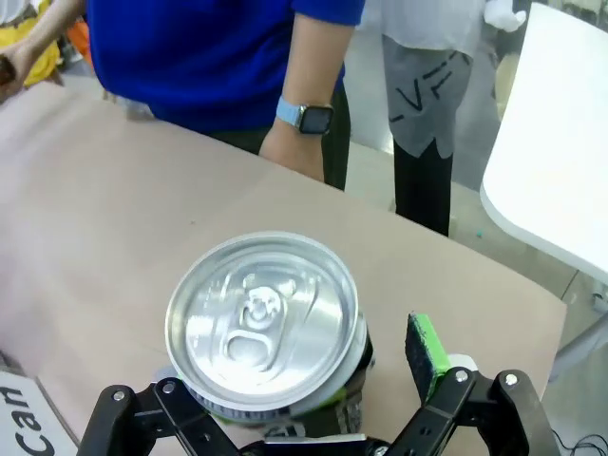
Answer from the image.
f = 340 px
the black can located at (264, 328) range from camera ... 8.9 cm
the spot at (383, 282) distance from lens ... 23.4 cm
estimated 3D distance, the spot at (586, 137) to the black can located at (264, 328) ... 45.8 cm
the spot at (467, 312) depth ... 21.2 cm
